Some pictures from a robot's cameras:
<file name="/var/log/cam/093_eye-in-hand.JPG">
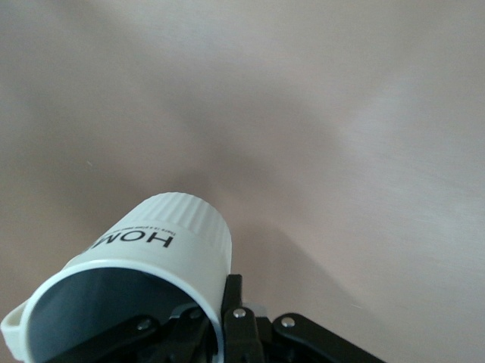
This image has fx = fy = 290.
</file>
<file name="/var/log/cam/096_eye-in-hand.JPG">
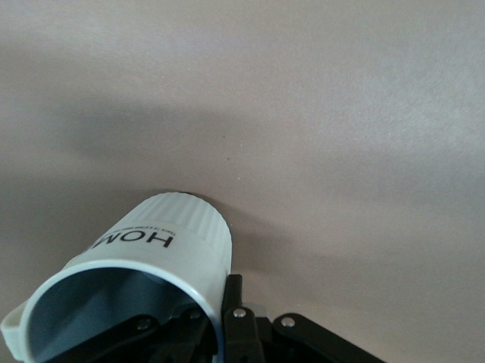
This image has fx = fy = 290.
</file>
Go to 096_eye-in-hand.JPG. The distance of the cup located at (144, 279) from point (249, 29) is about 17.0 centimeters.
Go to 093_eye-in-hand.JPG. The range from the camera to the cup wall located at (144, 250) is 11.7 centimeters.
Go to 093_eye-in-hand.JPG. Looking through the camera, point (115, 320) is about 16.4 centimeters away.
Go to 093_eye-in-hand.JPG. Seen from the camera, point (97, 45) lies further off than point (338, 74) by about 5.4 centimeters.
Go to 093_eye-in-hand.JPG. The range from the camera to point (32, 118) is 33.6 centimeters.
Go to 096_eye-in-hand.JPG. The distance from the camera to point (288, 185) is 19.3 centimeters.
